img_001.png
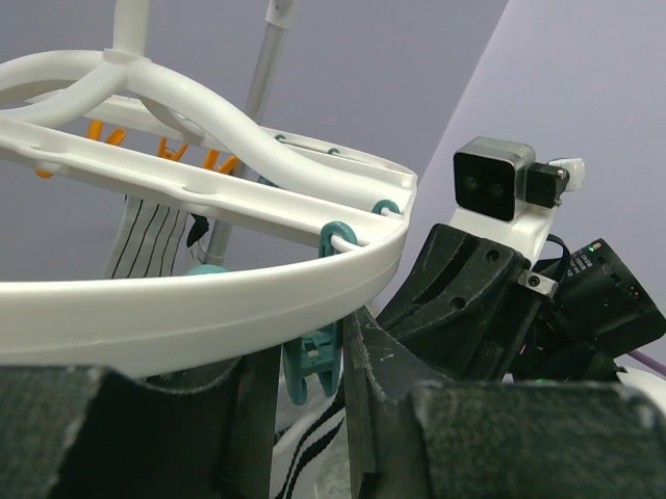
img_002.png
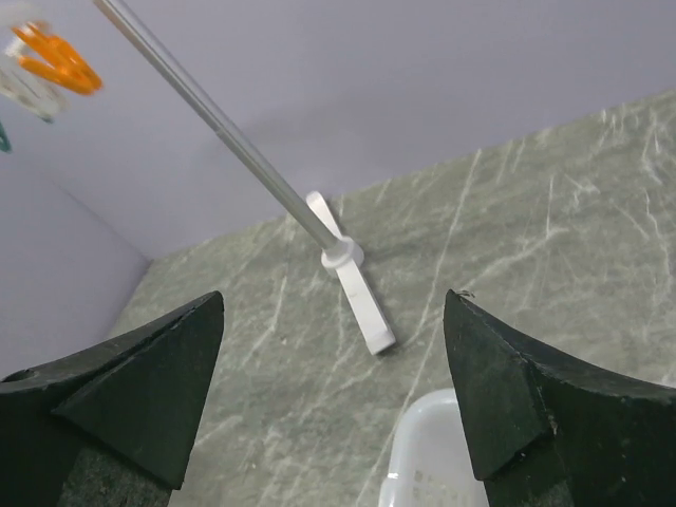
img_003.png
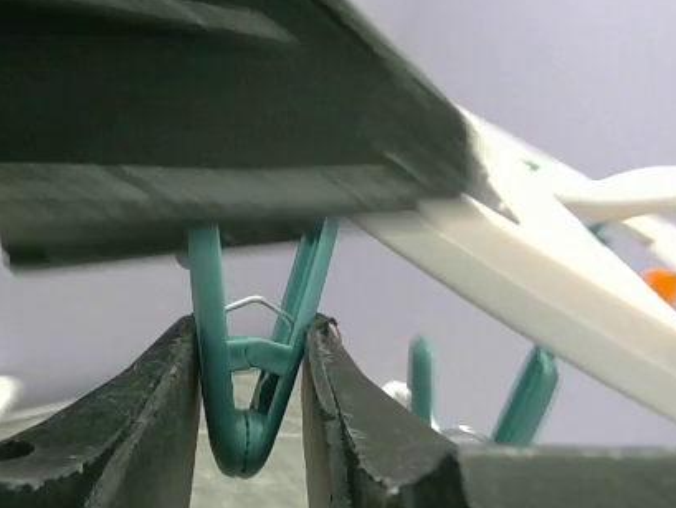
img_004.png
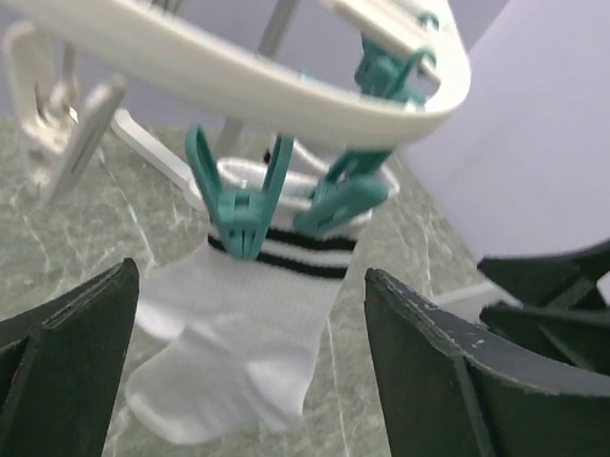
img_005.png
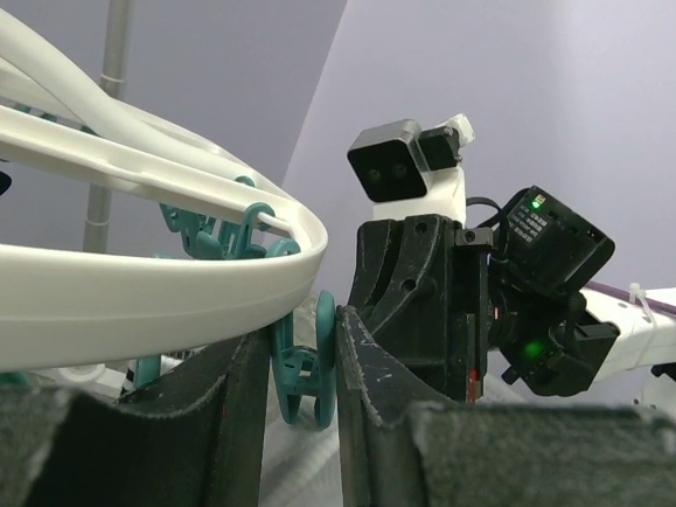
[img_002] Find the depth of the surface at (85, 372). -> 8 centimeters
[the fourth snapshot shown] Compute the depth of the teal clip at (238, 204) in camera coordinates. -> 18 centimeters
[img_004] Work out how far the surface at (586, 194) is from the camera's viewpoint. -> 82 centimeters
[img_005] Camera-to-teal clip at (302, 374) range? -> 14 centimeters
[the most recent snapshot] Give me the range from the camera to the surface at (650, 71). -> 67 centimeters
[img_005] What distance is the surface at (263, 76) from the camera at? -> 84 centimeters
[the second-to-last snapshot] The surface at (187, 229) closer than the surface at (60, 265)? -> No
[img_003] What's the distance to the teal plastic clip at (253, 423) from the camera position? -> 13 centimeters
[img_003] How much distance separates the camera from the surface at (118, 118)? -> 8 centimeters
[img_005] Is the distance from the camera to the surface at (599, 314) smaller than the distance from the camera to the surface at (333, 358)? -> No
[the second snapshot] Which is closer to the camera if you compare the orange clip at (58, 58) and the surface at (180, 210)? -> The orange clip at (58, 58)
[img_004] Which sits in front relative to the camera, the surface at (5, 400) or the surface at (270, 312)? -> The surface at (5, 400)
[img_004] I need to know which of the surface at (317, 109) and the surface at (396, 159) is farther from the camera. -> The surface at (396, 159)
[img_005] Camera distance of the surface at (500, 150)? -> 80 centimeters
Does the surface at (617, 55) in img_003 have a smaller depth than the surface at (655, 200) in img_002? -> No
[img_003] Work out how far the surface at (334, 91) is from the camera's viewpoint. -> 9 centimeters
